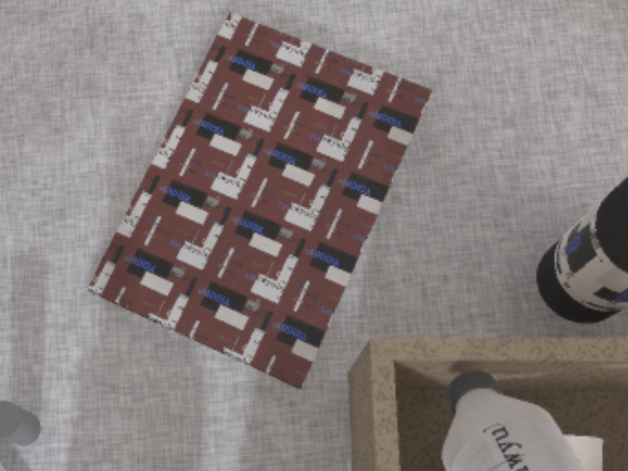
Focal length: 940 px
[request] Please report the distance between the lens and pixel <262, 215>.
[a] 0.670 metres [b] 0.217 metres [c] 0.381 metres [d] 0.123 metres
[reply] a
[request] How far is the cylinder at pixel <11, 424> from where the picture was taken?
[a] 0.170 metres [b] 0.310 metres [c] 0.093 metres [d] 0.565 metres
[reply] d
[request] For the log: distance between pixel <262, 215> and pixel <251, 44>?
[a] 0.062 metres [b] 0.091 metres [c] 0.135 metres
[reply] c
